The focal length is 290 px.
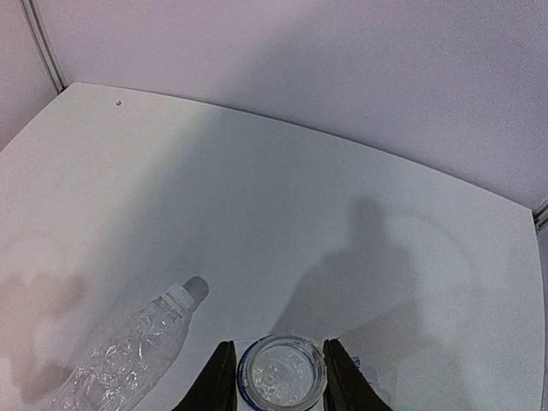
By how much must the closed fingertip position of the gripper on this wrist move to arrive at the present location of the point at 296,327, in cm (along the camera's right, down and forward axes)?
(2.2, 8.3, 21.0)

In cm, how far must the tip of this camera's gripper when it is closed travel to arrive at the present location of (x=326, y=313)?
23.8

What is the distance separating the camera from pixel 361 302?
0.321 meters

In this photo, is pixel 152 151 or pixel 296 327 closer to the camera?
pixel 296 327

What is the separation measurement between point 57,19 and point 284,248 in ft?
2.304

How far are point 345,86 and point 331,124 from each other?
0.260 ft

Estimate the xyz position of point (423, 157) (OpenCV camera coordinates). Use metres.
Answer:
(0.255, -0.080, 0.456)

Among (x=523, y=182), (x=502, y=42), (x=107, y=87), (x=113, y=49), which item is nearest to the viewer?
(x=502, y=42)

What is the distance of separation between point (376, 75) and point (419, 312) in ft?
1.072

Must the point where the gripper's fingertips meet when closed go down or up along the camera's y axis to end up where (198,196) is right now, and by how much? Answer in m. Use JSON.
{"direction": "up", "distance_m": 0.064}

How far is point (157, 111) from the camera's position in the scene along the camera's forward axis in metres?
0.512

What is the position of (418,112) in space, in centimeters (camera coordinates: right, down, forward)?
(21.9, -14.1, 39.6)

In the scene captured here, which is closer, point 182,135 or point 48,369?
point 48,369

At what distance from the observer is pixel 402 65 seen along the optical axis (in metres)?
0.348

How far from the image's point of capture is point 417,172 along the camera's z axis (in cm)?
44.5

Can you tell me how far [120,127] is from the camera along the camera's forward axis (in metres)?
0.487

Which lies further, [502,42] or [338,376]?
[502,42]

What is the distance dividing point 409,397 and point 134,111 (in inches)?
25.21

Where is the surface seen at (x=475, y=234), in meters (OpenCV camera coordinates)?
(0.312, 0.046, 0.380)

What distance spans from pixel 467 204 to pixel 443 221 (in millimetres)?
73

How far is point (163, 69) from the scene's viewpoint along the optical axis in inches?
19.47

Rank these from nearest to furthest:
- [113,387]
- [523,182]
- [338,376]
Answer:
[338,376] < [113,387] < [523,182]

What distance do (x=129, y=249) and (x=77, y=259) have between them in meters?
0.083

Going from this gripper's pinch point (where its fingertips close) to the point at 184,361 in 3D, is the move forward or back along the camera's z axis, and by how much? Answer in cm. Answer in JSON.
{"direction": "forward", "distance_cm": 18.1}

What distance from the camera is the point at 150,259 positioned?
34.2cm

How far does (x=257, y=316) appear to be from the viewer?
0.309m

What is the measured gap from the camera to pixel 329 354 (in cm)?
8.2
